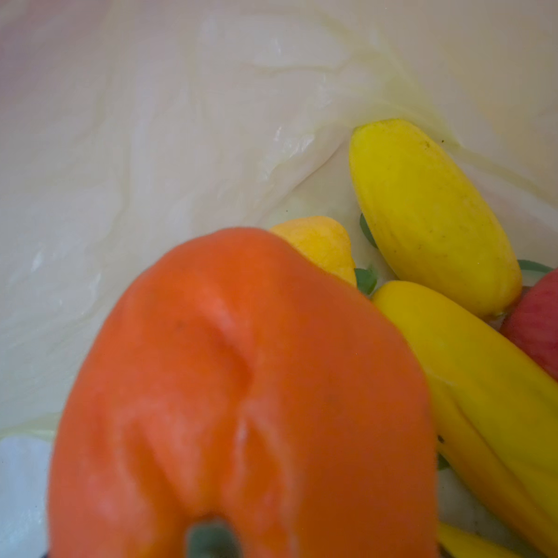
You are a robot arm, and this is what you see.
Query: What is the length of the fruit seen at <442, 242> at its widest or tallest, whichever is longer, in m?
Result: 0.114 meters
Query: Give me the depth of the fruit seen at <442, 242>. Report lengths in m.
Result: 0.149 meters
